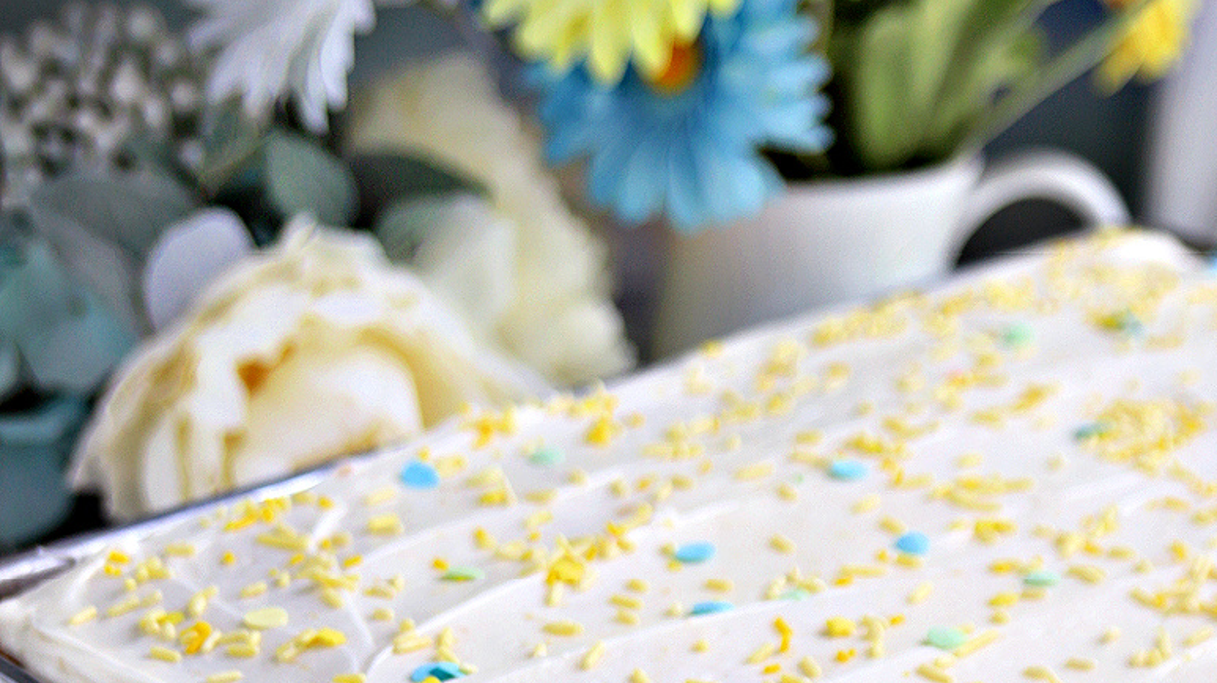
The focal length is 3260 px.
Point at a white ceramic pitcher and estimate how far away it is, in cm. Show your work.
Location: (855, 243)
Endpoints: (662, 299), (1096, 172)
Apparent size = sqrt((1096 - 662)^2 + (299 - 172)^2) = 452 px
Actual size ≈ 16.0 cm
Distance from the camera = focal length * actual size / apparent size = 3260 * 16.0 / 452 = 115.4 cm
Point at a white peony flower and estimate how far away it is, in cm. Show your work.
Location: (284, 375)
Endpoints: (71, 460), (454, 318)
Apparent size = sqrt((454 - 71)^2 + (460 - 318)^2) = 408 px
Actual size ≈ 12.3 cm
Distance from the camera = focal length * actual size / apparent size = 3260 * 12.3 / 408 = 98.3 cm
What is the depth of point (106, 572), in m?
0.858
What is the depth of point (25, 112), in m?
1.094
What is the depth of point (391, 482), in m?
0.917
